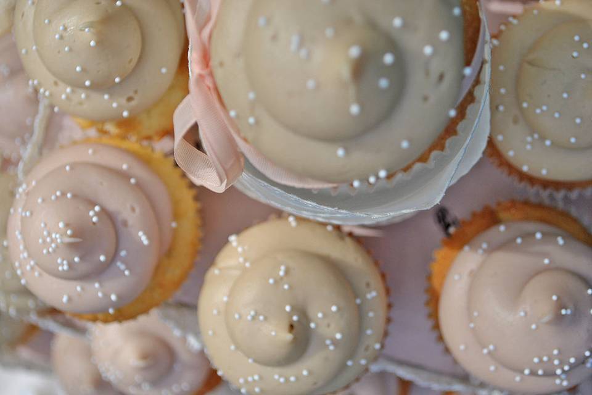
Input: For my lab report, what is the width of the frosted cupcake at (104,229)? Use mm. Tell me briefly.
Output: Just about 70 mm.
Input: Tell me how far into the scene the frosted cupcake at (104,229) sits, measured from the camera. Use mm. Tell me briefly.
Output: Around 331 mm.
